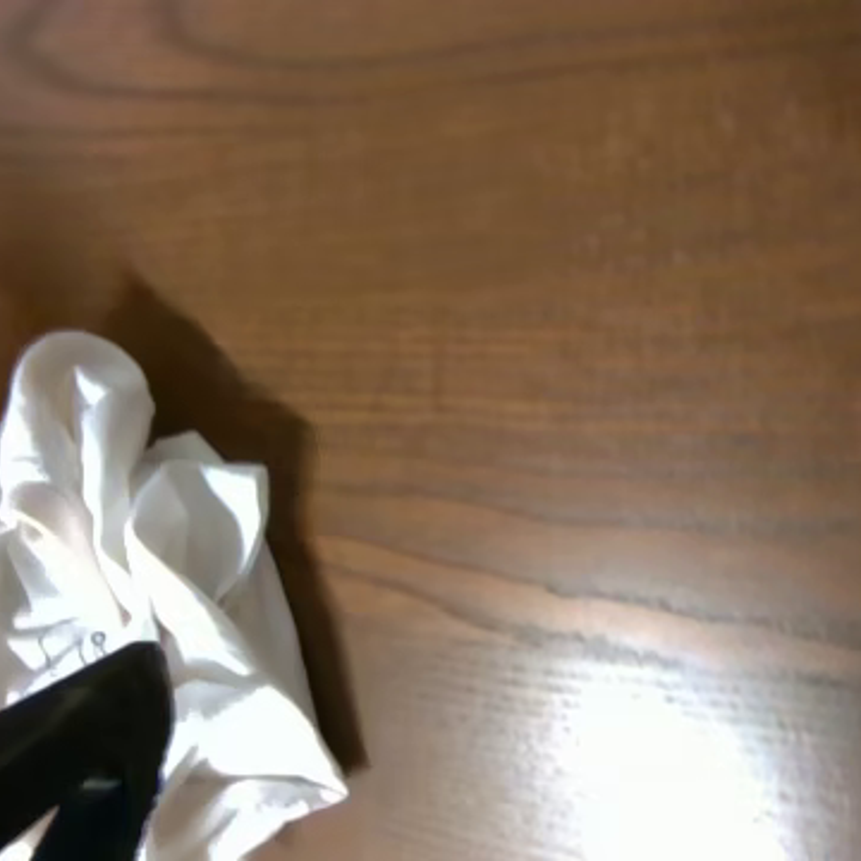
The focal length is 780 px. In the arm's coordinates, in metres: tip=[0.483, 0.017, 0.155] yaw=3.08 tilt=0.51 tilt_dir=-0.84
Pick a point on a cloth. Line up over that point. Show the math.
Cloth: at (82, 551)
Spot straight below the gripper: (730, 501)
Offset right in the image ≈ -0.226 m
Offset up in the image ≈ -0.026 m
Image right, in the arm's axes = (cos(yaw), sin(yaw)) = (cos(3.08), sin(3.08)) = (-0.998, 0.062)
Image up, in the arm's axes = (-sin(yaw), cos(yaw)) = (-0.062, -0.998)
Move = offset right * image right + offset up * image up = -0.226 * (-0.998, 0.062) + (-0.026) * (-0.062, -0.998) = (0.227, 0.012) m
New position = tip + move = (0.483, 0.017) + (0.227, 0.012) = (0.710, 0.029) m
Distance to move = sqrt(0.227^2 + 0.012^2) = 0.227 m
Lined up before the move (within 0.02 m)? 0.227 >= 0.02, so no
